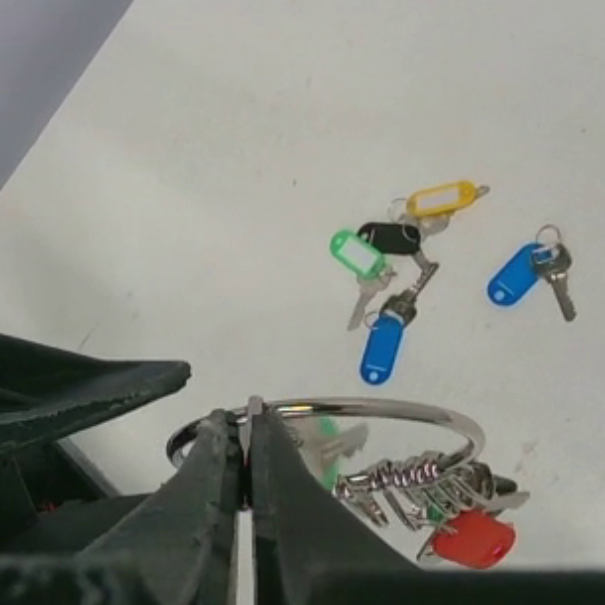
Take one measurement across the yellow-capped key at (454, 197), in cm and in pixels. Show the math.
Actual span ≈ 5.5 cm
Opposite edges: (406, 208), (486, 190)
Apparent span = √((486 - 406)² + (208 - 190)²) = 82 px
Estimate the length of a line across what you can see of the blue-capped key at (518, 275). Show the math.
Actual span ≈ 3.6 cm
Opposite edges: (492, 302), (533, 261)
Apparent span = √((533 - 492)² + (302 - 261)²) = 58 px
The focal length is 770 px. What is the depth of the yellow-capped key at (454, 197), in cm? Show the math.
Distance = focal length × actual span / apparent span = 770 × 5.5 / 82 = 51.6 cm
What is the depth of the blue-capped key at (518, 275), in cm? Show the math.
Distance = focal length × actual span / apparent span = 770 × 3.6 / 58 = 47.8 cm
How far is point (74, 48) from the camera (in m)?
0.81
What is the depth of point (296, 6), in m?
0.66
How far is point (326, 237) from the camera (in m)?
0.57
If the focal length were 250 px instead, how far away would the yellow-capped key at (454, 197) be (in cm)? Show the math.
Distance = focal length × actual span / apparent span = 250 × 5.5 / 82 = 16.8 cm
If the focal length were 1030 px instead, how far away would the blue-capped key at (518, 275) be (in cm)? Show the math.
Distance = focal length × actual span / apparent span = 1030 × 3.6 / 58 = 63.9 cm
